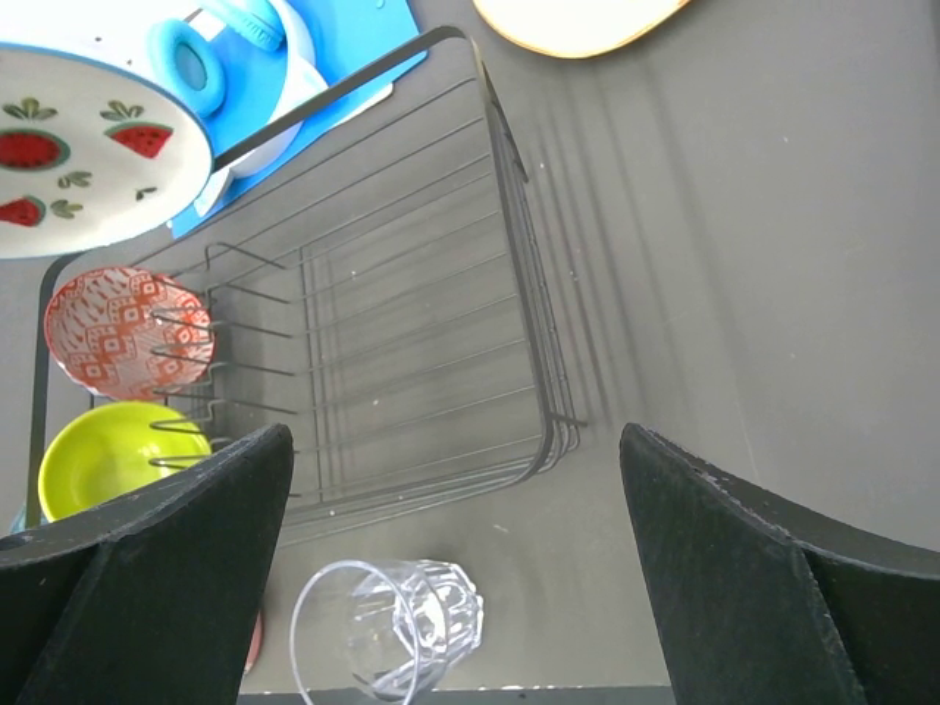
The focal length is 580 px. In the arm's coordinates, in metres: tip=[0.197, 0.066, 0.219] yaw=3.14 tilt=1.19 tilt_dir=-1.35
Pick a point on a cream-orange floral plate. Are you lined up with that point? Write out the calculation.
Cream-orange floral plate: pixel (106, 154)
Going straight down, the gripper lands at: (637, 478)
Offset right in the image: about -0.263 m
Offset up in the image: about 0.189 m
Image right, in the arm's axes = (cos(yaw), sin(yaw)) = (cos(3.14), sin(3.14)) = (-1.000, 0.002)
Image up, in the arm's axes = (-sin(yaw), cos(yaw)) = (-0.002, -1.000)
Move = offset right * image right + offset up * image up = -0.263 * (-1.000, 0.002) + 0.189 * (-0.002, -1.000) = (0.263, -0.190) m
Target = tip + move = (0.197, 0.066) + (0.263, -0.190) = (0.460, -0.124) m
Distance to move = sqrt(0.263^2 + (-0.190)^2) = 0.324 m
Lined up (within 0.02 m)? 0.324 >= 0.02, so no
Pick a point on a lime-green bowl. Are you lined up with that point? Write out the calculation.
Lime-green bowl: pixel (96, 461)
Going straight down, the gripper lands at: (637, 478)
Offset right in the image: about -0.368 m
Offset up in the image: about 0.015 m
Image right, in the arm's axes = (cos(yaw), sin(yaw)) = (cos(3.14), sin(3.14)) = (-1.000, 0.002)
Image up, in the arm's axes = (-sin(yaw), cos(yaw)) = (-0.002, -1.000)
Move = offset right * image right + offset up * image up = -0.368 * (-1.000, 0.002) + 0.015 * (-0.002, -1.000) = (0.368, -0.016) m
Target = tip + move = (0.197, 0.066) + (0.368, -0.016) = (0.565, 0.050) m
Distance to move = sqrt(0.368^2 + (-0.016)^2) = 0.368 m
Lined up (within 0.02 m)? 0.368 >= 0.02, so no
